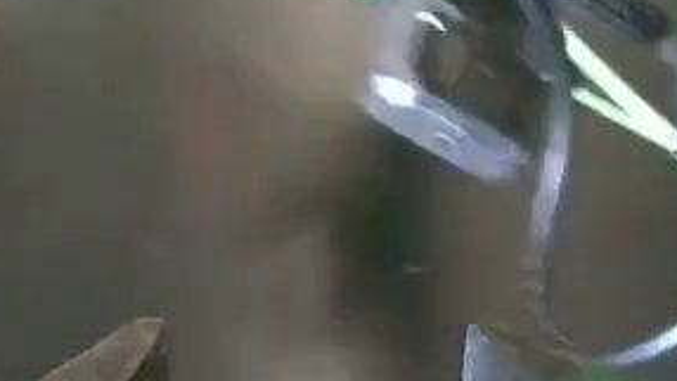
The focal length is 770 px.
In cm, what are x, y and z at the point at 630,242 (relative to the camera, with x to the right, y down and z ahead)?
(13.4, 2.5, 37.1)

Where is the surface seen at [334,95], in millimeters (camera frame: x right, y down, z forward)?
(-3, -47, 385)

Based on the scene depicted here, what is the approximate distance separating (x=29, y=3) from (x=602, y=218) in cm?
30.5

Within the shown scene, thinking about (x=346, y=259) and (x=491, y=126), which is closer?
(x=491, y=126)

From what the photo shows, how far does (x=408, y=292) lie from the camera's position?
13.78 inches

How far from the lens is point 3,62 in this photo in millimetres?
375

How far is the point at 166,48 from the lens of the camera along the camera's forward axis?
387 mm

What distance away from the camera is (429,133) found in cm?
21.5

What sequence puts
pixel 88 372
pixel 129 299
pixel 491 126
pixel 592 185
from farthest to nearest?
pixel 592 185 → pixel 129 299 → pixel 491 126 → pixel 88 372

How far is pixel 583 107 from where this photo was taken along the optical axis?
39.6 cm

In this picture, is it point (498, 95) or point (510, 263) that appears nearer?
point (498, 95)

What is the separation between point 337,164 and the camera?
0.37m

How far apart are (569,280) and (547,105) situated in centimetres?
15.3

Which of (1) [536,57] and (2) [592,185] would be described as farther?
(2) [592,185]

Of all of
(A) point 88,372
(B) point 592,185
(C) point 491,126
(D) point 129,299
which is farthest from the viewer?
(B) point 592,185

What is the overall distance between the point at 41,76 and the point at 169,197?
94 millimetres

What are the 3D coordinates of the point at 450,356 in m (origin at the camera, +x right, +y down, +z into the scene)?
(0.048, 0.073, 0.341)

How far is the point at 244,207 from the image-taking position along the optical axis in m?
0.36

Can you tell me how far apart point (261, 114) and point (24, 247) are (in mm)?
129

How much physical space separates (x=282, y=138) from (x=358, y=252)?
0.07 m

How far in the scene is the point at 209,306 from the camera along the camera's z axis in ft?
1.11

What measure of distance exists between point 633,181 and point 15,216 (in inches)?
11.56

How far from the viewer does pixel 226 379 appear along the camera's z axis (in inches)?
12.82
